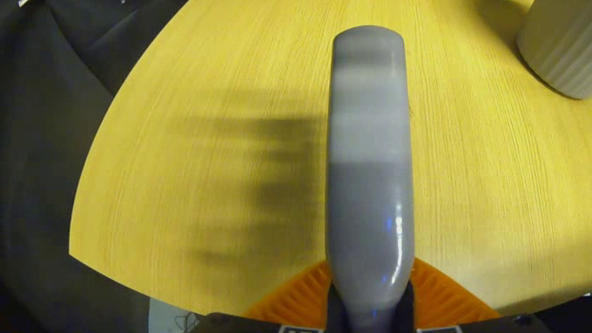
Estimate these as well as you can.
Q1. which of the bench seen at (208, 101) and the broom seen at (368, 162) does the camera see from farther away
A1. the bench

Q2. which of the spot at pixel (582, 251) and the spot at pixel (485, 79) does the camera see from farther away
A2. the spot at pixel (485, 79)

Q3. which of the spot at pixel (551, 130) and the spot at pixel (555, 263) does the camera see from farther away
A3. the spot at pixel (551, 130)

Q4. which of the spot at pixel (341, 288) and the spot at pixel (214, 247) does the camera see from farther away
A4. the spot at pixel (214, 247)

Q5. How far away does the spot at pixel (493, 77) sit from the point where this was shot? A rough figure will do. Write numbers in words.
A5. twenty-eight centimetres

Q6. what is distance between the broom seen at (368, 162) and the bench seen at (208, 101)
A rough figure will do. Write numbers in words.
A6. twenty-six centimetres

